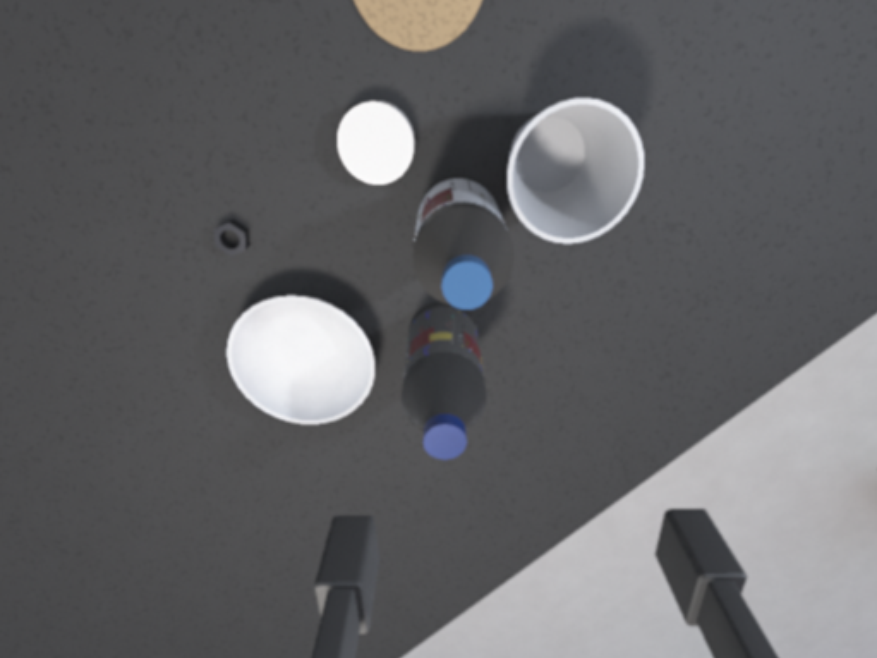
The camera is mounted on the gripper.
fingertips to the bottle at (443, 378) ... 269 millimetres
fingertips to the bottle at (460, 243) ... 239 millimetres
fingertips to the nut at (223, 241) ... 431 millimetres
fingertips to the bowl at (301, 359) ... 440 millimetres
